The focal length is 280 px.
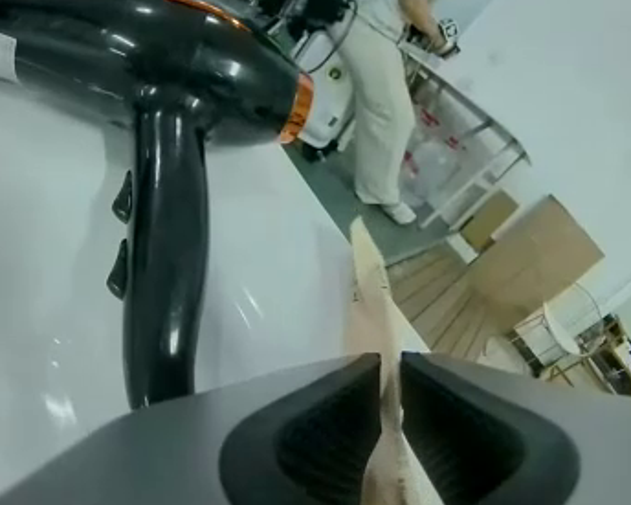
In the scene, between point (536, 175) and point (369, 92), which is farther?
point (536, 175)

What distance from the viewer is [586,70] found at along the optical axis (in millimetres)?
1085

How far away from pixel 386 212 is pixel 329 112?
595 millimetres

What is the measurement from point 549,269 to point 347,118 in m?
1.77

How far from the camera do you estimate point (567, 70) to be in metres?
1.18

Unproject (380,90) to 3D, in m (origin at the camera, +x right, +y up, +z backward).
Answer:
(0.226, 0.625, -0.939)

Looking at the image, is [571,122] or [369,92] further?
[571,122]

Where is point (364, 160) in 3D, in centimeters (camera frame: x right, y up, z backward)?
(20.9, 41.6, -119.9)

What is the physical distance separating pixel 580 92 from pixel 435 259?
5.459 feet

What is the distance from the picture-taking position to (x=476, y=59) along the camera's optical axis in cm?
163.1

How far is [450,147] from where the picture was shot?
58.77 inches

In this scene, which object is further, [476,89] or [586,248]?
[476,89]

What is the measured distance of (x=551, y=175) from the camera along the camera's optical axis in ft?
4.78

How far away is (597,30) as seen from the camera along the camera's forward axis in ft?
3.03

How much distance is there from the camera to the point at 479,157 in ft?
4.73

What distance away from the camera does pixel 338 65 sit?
3.168 feet

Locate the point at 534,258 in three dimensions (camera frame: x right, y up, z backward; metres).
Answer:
(1.571, -0.088, -1.613)

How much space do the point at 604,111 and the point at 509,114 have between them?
0.73 metres

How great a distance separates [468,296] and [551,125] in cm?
142.8

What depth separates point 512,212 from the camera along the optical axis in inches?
66.46

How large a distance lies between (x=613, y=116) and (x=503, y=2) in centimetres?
132.2
